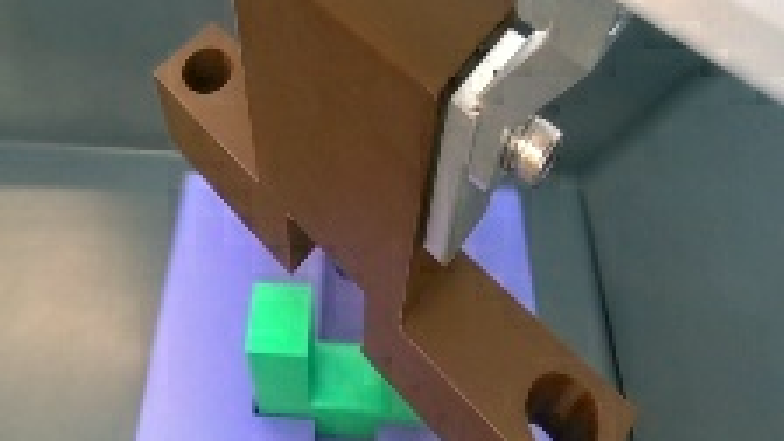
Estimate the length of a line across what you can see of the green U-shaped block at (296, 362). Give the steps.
Real size ~ 8.9 cm
Endpoints: (252, 307), (355, 435)
Apparent size = sqrt((355 - 252)**2 + (435 - 307)**2) = 164 px
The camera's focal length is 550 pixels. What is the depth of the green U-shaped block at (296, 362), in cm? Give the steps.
Depth = focal length * real size / apparent size = 550 * 8.9 / 164 = 29.8 cm
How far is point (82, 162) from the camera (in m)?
0.457
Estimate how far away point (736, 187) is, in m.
0.333
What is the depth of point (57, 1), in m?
0.388
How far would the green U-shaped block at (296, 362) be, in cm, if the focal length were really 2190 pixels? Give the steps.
Depth = focal length * real size / apparent size = 2190 * 8.9 / 164 = 118.8 cm
